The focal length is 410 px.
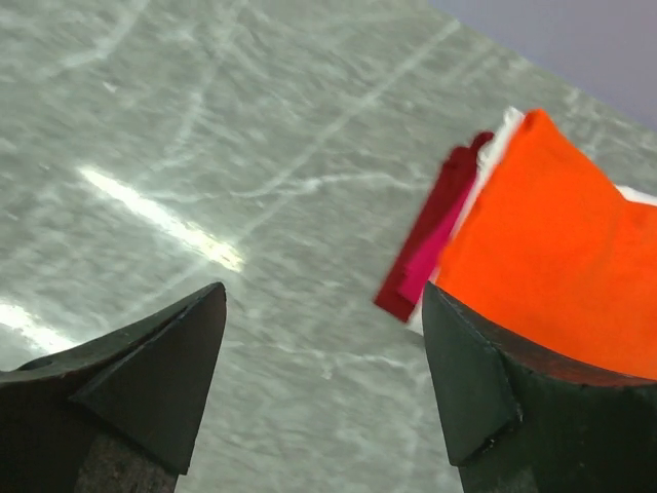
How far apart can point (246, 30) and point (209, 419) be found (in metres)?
0.40

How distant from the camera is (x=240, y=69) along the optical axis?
1.426 ft

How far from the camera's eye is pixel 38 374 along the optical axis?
6.9 centimetres

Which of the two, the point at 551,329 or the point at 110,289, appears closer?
the point at 551,329

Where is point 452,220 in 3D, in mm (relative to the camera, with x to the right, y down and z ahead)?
(109, -23, 379)

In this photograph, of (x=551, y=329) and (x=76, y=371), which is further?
(x=551, y=329)

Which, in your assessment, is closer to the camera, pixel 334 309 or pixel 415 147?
pixel 334 309

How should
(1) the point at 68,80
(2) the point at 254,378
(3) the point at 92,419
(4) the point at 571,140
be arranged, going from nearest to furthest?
(3) the point at 92,419, (2) the point at 254,378, (1) the point at 68,80, (4) the point at 571,140

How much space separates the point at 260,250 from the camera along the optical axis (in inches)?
15.41

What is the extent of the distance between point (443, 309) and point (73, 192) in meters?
0.40

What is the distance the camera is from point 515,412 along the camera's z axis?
0.07 metres

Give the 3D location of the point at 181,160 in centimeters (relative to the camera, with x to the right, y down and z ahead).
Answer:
(-15.6, -8.4, 40.4)

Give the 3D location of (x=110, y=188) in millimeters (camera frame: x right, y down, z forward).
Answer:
(-220, -55, 391)

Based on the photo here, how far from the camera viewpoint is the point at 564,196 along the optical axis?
34.2 centimetres

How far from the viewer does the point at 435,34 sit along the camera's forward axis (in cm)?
46.9

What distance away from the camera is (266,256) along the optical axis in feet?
1.28

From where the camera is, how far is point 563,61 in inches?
17.85

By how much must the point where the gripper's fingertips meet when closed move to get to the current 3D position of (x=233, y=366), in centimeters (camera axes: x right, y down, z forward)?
(-8.8, 9.2, 21.5)

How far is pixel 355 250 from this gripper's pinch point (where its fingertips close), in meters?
0.25

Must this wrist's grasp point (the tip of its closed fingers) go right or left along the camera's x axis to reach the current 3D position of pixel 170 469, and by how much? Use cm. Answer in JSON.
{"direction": "left", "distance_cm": 3.7}

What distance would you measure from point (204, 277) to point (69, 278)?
12.2 centimetres

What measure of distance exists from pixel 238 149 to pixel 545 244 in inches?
11.83

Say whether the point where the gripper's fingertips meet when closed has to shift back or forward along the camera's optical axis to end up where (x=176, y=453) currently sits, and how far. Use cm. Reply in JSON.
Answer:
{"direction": "back", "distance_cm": 4.4}

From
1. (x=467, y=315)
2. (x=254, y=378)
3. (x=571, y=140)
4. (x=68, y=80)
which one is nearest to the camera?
(x=467, y=315)

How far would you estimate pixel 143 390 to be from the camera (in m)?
0.09

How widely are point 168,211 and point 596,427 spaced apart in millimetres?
397

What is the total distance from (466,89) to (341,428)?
1.250ft
